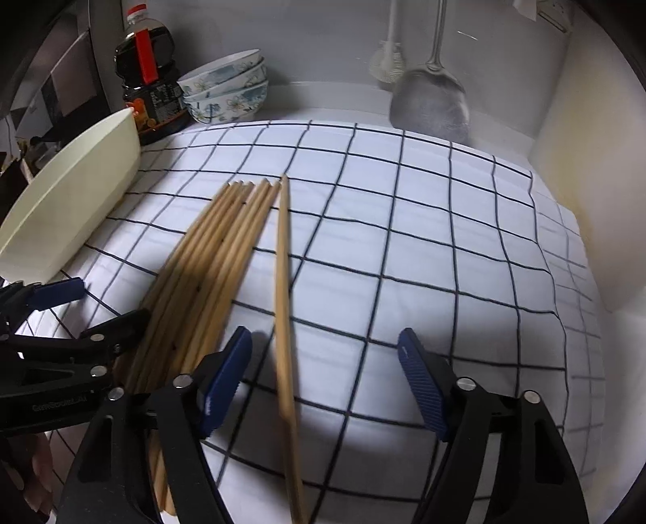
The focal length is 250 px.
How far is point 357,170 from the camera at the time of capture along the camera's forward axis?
19.5 centimetres

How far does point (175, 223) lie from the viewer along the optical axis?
0.562ft

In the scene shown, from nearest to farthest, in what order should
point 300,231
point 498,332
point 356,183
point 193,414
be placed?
point 193,414
point 498,332
point 300,231
point 356,183

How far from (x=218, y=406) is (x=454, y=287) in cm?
13.7

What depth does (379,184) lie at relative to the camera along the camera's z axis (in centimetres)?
18.9

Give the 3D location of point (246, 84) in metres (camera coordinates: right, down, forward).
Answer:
(-0.092, -0.224, 0.218)

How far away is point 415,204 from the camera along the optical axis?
0.586 feet

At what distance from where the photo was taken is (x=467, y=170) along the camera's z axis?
0.615ft

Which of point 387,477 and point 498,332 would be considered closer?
point 387,477

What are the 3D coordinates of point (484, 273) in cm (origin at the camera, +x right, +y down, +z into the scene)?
(10.6, -0.1, 14.1)

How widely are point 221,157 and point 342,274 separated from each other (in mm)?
181

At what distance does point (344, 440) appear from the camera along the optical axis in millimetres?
95

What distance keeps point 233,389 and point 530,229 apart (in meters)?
0.250

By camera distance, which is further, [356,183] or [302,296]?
[356,183]

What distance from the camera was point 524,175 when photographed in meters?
0.174

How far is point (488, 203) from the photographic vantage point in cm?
17.7

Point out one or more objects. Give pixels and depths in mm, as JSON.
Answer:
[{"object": "single chopstick", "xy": [284, 290], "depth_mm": 135}]

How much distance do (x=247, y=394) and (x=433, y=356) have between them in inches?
3.36
